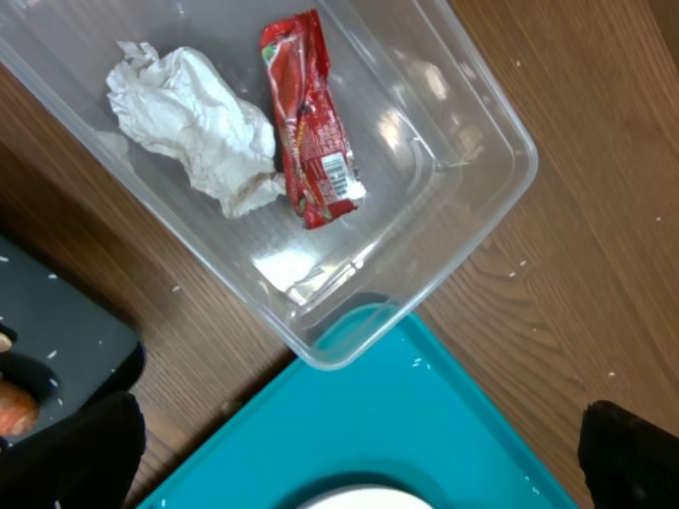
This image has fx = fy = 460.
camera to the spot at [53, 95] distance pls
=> 241 millimeters
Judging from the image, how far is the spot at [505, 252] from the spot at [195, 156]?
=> 263 millimeters
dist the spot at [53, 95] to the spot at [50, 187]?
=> 82 millimeters
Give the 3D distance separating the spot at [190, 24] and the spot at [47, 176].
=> 134 millimeters
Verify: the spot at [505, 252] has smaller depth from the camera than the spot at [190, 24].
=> No
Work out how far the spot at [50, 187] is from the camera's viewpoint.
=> 301 millimeters
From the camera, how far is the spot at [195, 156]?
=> 287 millimeters
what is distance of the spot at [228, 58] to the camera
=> 315 millimeters
